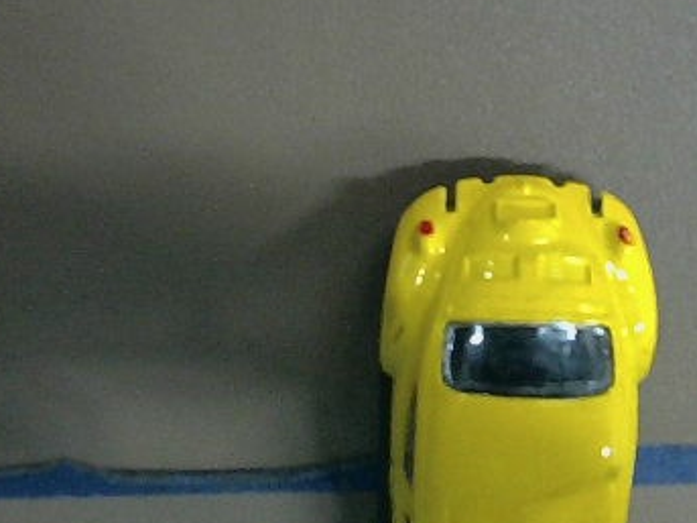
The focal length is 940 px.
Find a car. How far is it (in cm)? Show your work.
Pixel: (521, 312)
Edges: (391, 425), (637, 435)
Size in the image = √((637 - 391)² + (435 - 425)²) = 246 px
True size ≈ 4.0 cm
Depth = focal length × true size / size in the image = 940 × 4.0 / 246 = 15.3 cm
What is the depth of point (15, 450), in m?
0.189
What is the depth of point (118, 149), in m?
0.167
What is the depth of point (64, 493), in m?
0.192
